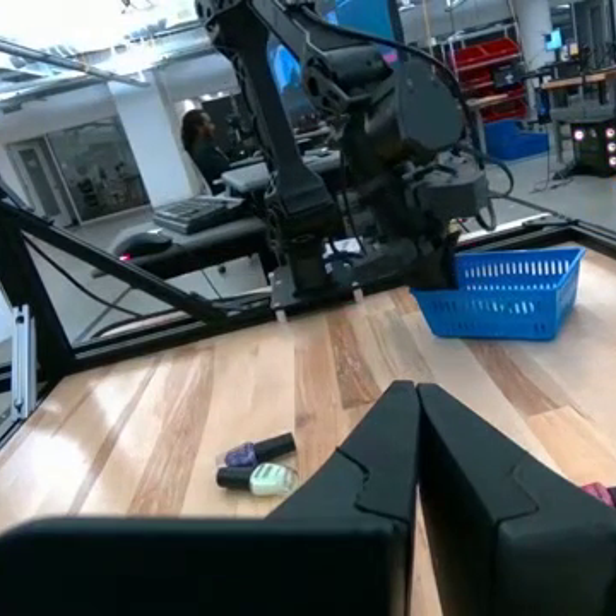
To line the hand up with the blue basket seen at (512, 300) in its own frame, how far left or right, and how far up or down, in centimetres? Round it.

Right by 12 centimetres / down by 12 centimetres

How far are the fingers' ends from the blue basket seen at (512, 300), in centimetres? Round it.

About 42 centimetres

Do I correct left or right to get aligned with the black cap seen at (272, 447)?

Left

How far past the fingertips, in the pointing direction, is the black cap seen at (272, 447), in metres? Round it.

About 0.28 metres

